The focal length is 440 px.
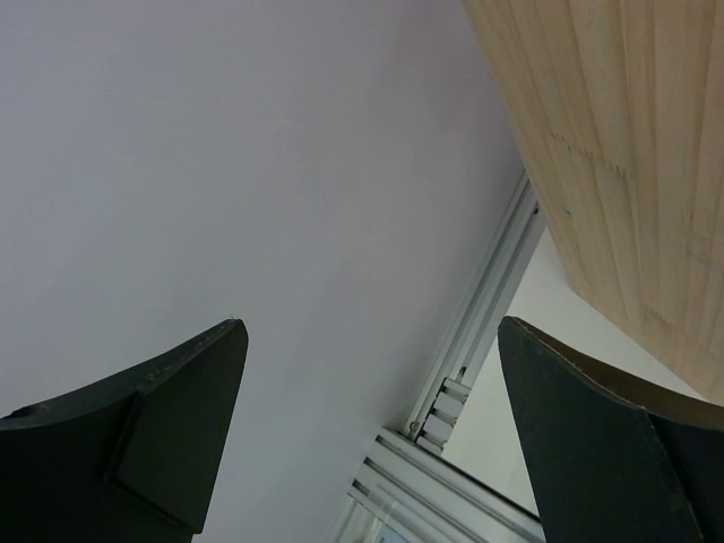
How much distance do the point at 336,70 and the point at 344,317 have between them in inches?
8.80

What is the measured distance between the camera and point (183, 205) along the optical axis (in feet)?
0.948

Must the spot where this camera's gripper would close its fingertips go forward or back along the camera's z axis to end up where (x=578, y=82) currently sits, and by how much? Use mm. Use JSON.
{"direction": "forward", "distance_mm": 42}

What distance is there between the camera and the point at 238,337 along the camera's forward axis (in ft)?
0.464

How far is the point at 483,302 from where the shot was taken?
579mm

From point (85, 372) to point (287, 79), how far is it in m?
0.238

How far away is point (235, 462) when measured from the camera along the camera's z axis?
383mm

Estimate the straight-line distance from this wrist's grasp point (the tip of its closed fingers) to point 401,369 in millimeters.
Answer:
410

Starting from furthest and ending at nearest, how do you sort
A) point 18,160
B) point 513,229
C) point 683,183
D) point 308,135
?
1. point 513,229
2. point 308,135
3. point 18,160
4. point 683,183

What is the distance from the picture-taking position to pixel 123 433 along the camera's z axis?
0.078 m

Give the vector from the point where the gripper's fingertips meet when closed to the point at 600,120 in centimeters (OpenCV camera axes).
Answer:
(10.6, -8.9, 5.1)

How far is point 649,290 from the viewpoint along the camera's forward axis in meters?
0.312

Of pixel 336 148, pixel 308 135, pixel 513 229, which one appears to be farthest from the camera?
pixel 513 229

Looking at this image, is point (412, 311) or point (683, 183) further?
point (412, 311)

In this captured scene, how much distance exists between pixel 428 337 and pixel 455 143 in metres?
0.242

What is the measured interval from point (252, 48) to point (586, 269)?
0.331m

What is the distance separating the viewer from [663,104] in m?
0.161

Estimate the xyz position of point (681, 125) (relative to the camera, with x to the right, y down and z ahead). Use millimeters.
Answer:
(116, -54, 161)

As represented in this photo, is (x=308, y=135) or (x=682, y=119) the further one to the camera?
(x=308, y=135)

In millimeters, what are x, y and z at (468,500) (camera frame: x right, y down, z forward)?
(109, 245, 471)

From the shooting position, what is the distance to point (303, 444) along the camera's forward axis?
447 millimetres

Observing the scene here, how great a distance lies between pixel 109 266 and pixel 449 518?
1.378 ft

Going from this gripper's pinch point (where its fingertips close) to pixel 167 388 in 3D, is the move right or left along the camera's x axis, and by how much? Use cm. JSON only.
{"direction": "left", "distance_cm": 4.4}

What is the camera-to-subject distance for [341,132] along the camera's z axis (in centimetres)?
36.8

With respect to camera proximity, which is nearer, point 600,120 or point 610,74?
point 610,74

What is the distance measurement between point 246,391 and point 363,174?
0.706 feet

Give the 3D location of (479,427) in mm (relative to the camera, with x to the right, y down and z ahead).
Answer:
(125, 174, 495)
